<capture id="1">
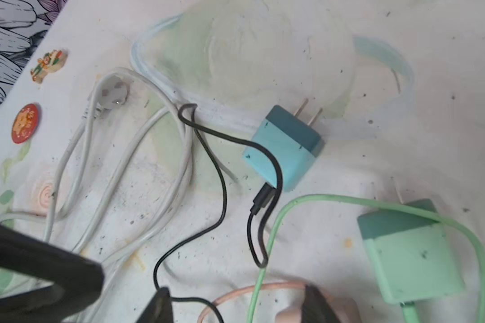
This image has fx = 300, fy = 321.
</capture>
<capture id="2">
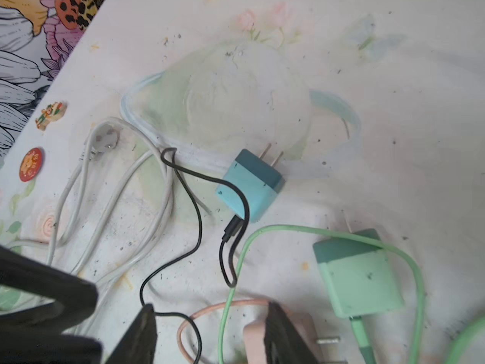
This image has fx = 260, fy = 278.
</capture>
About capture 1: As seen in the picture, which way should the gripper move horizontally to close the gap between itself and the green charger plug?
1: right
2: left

1: right

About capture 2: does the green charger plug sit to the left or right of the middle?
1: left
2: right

2: right

